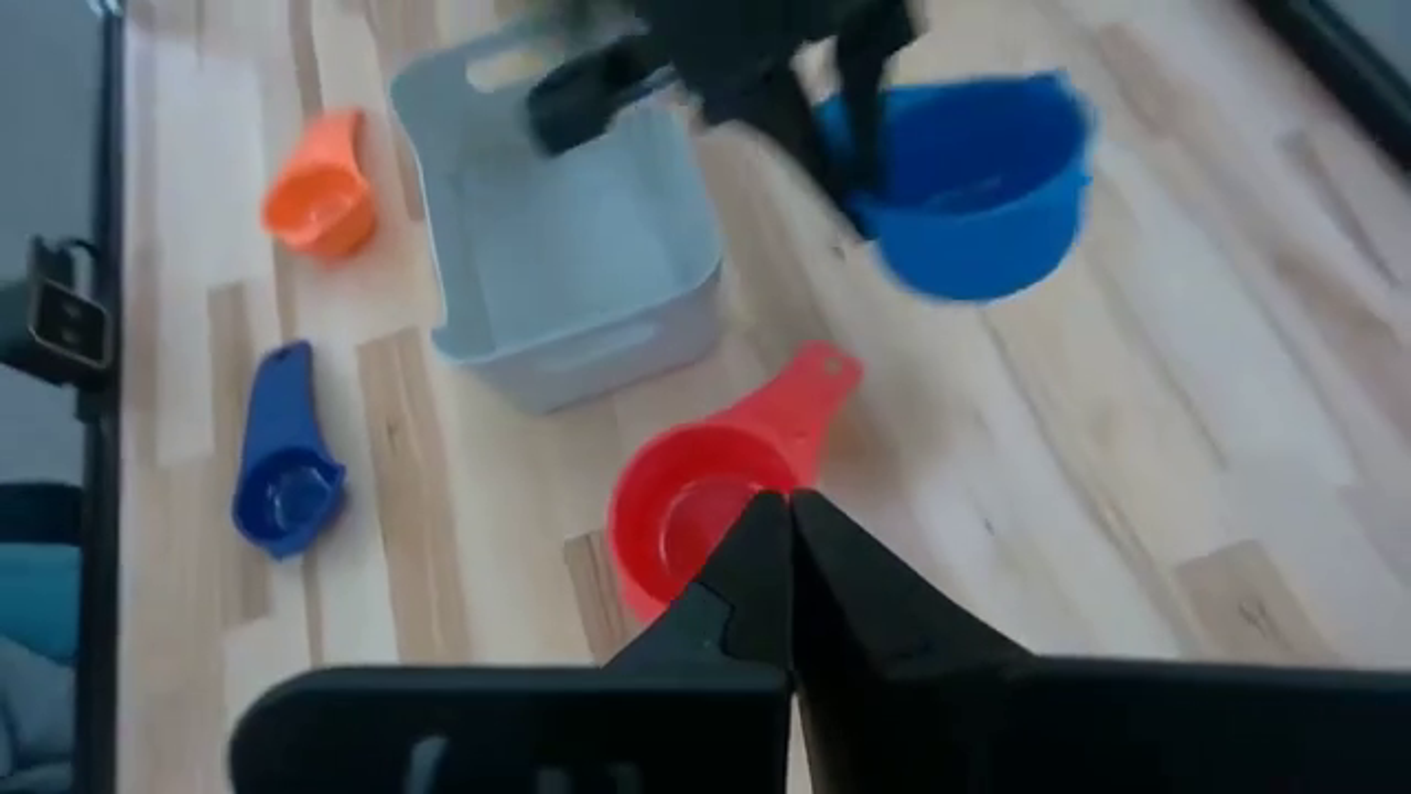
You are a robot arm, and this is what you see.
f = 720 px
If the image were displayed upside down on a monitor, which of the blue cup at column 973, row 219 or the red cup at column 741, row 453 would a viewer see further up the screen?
the red cup
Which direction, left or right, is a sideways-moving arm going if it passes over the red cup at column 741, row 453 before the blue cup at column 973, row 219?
right
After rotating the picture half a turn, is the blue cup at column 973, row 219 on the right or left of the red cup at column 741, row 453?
left
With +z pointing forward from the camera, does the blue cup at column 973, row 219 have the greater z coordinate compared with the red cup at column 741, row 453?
no
